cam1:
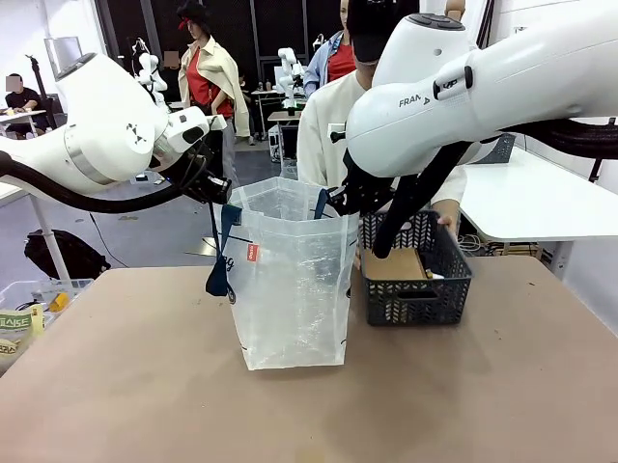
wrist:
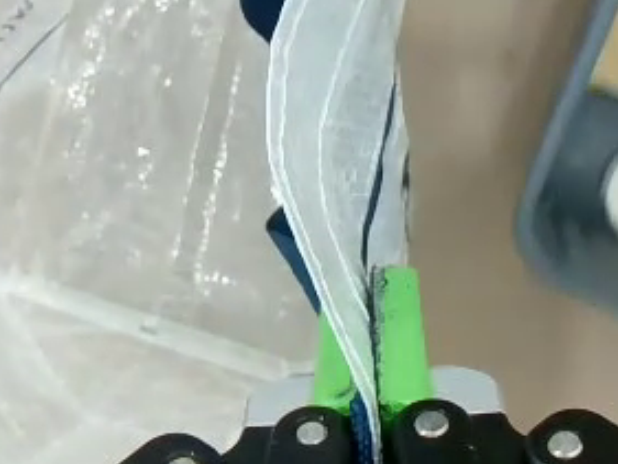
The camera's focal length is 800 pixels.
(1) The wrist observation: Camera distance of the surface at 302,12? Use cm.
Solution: Its depth is about 10.6 centimeters.
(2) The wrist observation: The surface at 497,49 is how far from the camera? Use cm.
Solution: Approximately 38.6 centimeters.
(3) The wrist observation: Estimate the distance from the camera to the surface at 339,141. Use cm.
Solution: Looks like 11.8 centimeters.
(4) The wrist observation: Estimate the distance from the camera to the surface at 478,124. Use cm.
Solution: Estimated at 38.9 centimeters.
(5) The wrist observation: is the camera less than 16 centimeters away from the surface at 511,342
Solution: No.
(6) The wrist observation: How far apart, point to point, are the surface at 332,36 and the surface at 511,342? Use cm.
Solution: Close to 30.4 centimeters.
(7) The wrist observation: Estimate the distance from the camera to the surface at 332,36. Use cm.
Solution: Its depth is about 11.2 centimeters.
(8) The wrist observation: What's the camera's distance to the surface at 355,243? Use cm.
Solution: The camera is 12.2 centimeters from the surface at 355,243.
